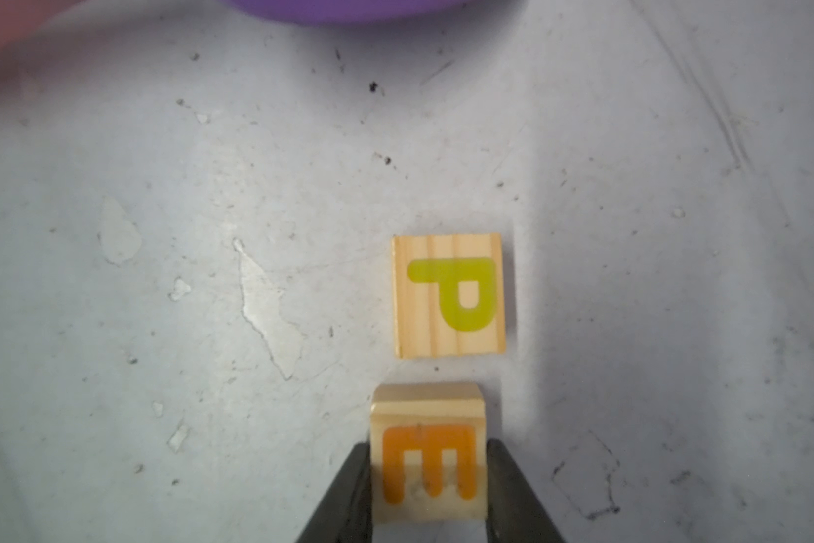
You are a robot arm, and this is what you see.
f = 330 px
Input: From the camera's view, would pushing the smooth purple trowel blade at 312,2 on its left side make it slide toward the block at 447,270?
Output: Yes
Input: Would it be false to say the smooth purple trowel blade at 312,2 is to the left of the block at 447,270 from the camera's view?
Output: No
Input: If your eyes travel up the frame, which of the smooth purple trowel blade at 312,2 or the block at 447,270 is the final one they meet?
Output: The smooth purple trowel blade
